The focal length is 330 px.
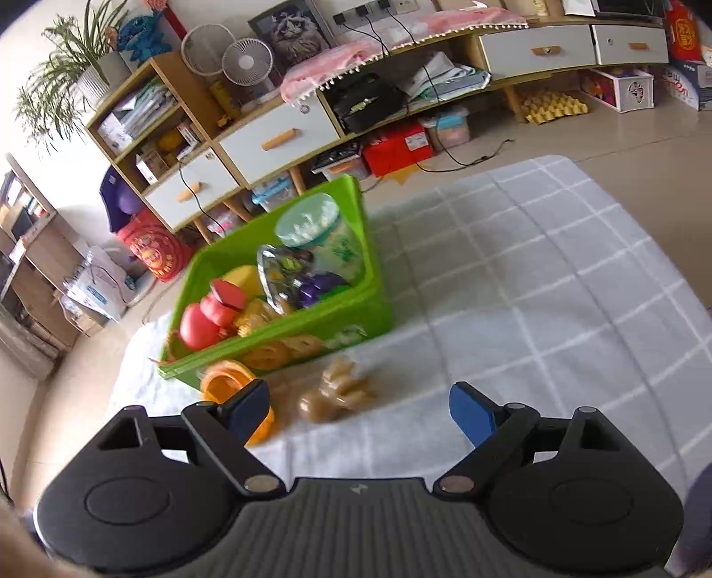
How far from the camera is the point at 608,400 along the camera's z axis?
0.564ft

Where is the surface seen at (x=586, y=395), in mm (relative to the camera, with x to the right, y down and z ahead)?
(155, 58, 183)

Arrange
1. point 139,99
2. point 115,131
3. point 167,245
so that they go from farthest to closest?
1. point 167,245
2. point 115,131
3. point 139,99

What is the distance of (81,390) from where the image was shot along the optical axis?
1.306 m

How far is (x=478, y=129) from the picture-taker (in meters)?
1.042

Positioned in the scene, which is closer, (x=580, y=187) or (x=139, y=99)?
(x=580, y=187)

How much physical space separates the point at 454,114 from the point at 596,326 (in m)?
0.993

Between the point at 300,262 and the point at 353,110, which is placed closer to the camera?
the point at 300,262

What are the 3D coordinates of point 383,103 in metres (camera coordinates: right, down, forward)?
(0.074, -0.622, 0.861)

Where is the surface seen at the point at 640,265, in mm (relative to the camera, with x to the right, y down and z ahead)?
(247, -39, 212)

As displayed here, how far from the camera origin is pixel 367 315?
10.30 inches

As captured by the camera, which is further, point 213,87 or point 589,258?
point 213,87

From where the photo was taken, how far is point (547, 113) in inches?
35.69

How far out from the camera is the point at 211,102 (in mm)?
957

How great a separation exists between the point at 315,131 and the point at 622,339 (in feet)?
3.333

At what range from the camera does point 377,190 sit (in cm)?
105.0

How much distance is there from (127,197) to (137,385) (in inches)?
39.91

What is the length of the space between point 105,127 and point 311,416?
4.150ft

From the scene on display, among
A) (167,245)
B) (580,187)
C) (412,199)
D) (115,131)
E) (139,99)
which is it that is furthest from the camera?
(167,245)

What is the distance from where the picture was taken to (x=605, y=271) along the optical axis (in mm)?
227

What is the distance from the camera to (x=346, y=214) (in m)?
0.404

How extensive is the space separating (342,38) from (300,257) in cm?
110.2

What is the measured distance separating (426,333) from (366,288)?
68 mm
